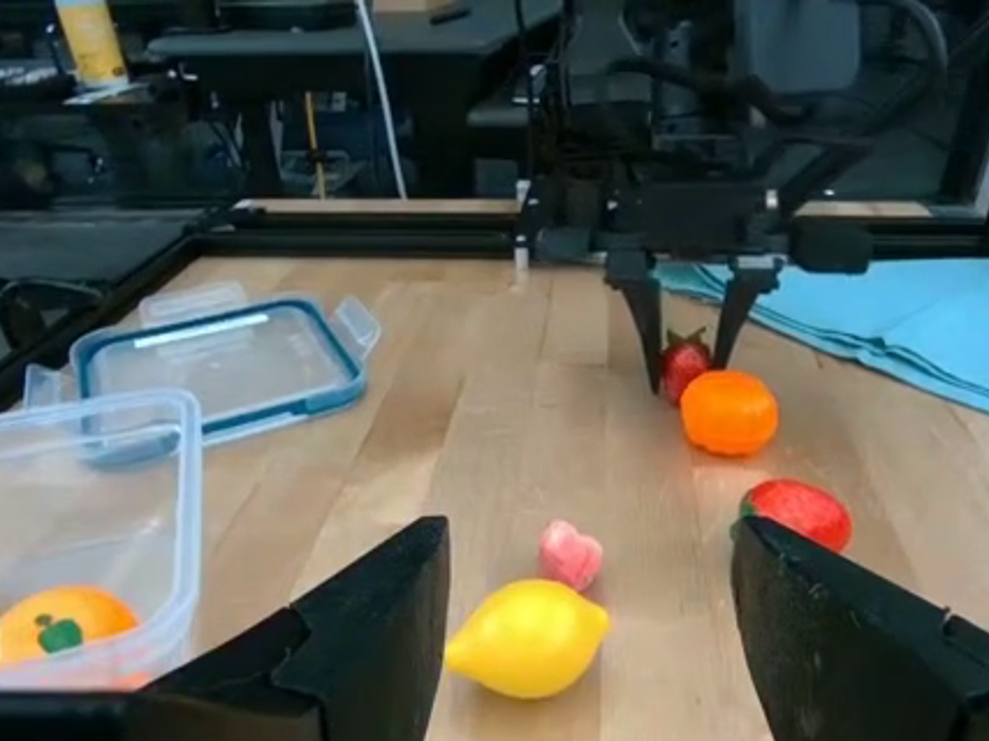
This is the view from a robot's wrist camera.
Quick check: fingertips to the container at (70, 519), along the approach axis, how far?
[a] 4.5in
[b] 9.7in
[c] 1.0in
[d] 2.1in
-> [b]
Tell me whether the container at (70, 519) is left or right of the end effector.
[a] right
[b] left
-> [b]
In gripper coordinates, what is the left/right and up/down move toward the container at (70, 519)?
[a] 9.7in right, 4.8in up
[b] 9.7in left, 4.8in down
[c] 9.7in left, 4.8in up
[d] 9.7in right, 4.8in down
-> [b]
